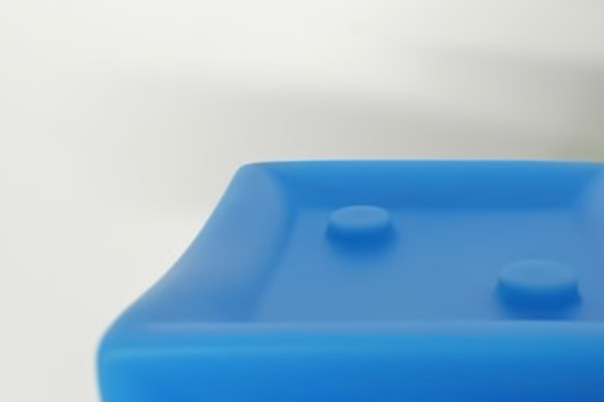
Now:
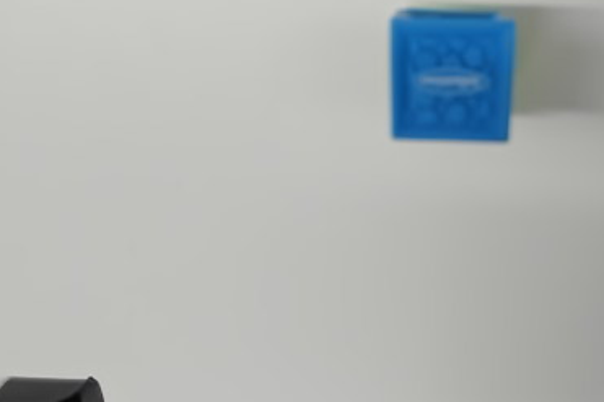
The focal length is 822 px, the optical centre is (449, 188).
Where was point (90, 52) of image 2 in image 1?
out of view
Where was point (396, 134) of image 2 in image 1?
out of view
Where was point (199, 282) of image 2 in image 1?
out of view
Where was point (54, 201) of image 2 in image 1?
out of view
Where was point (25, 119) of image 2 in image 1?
out of view
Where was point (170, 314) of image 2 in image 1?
out of view
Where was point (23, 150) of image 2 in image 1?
out of view
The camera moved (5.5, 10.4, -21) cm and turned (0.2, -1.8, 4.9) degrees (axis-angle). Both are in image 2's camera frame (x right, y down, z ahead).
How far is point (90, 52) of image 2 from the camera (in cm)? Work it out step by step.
In image 1: out of view, so can't triangulate
Depth by eye ~ 46.1 cm
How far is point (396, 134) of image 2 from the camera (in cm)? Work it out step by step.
In image 1: out of view, so can't triangulate
Depth by eye ~ 36.3 cm
